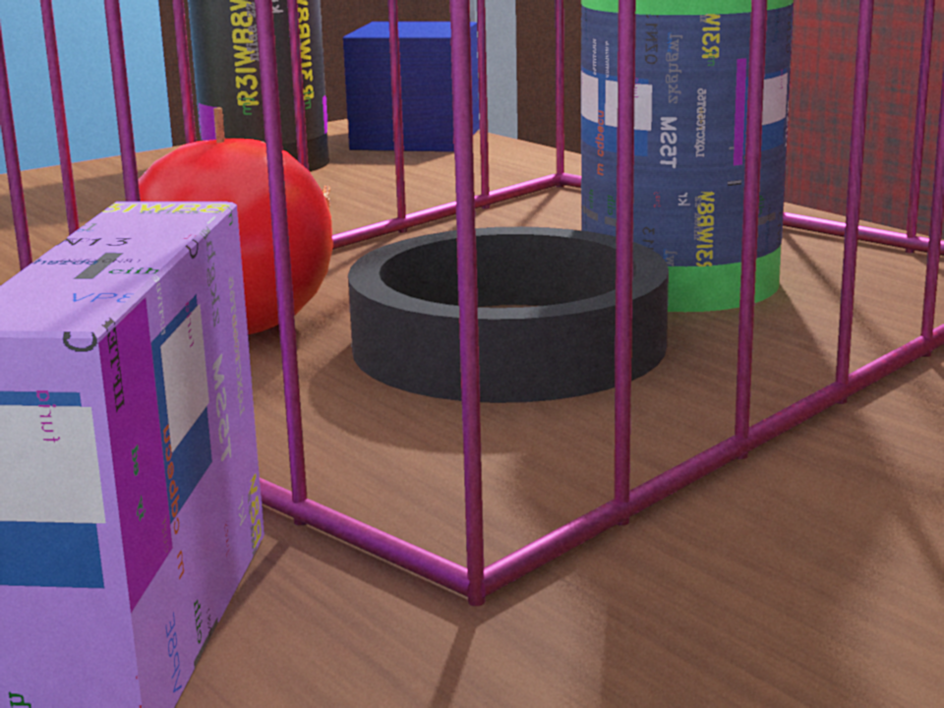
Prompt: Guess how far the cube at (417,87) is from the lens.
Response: It's 68.9 centimetres away.

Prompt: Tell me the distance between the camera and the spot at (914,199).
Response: 51.0 centimetres.

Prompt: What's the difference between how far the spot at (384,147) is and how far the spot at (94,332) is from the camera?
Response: Something like 48.3 centimetres.

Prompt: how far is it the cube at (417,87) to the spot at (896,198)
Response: Roughly 27.6 centimetres in a straight line.

